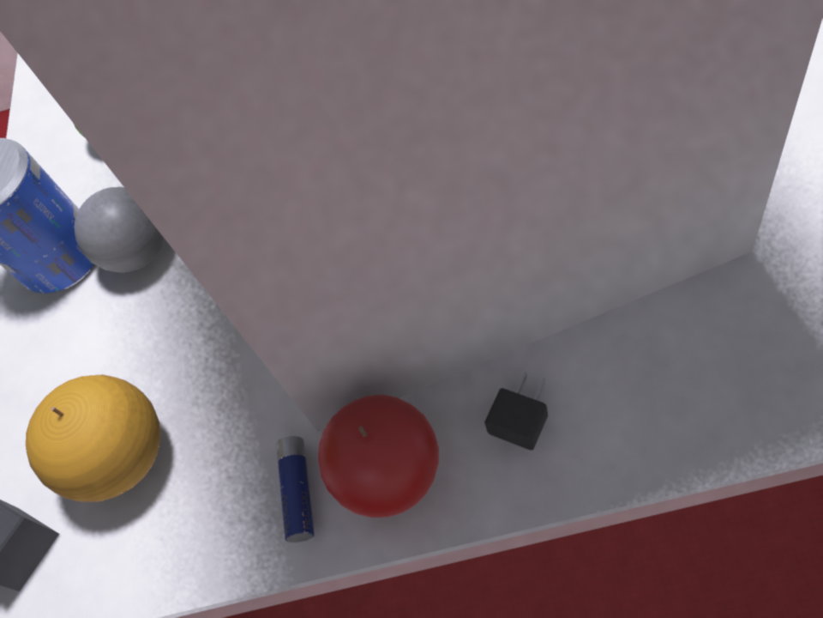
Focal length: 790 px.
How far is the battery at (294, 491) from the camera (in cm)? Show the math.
Physical size ≈ 6.7 cm
Edge pixels: (289, 436), (300, 541)
Size in pixels = sqrt((300 - 289)^2 + (541 - 436)^2) = 106 px
Depth = focal length * physical size / size in pixels = 790 * 6.7 / 106 = 49.9 cm
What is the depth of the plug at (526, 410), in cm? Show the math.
Physical size ≈ 3.4 cm
Edge pixels: (495, 397), (546, 419)
Size in pixels = sqrt((546 - 495)^2 + (419 - 397)^2) = 56 px
Depth = focal length * physical size / size in pixels = 790 * 3.4 / 56 = 48.0 cm
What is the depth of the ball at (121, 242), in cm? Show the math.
Physical size ≈ 6.3 cm
Edge pixels: (87, 199), (141, 267)
Size in pixels = sqrt((141 - 87)^2 + (267 - 199)^2) = 87 px
Depth = focal length * physical size / size in pixels = 790 * 6.3 / 87 = 57.2 cm
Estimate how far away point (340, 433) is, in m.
0.46
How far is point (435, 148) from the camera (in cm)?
35.6
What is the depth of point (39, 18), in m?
0.25
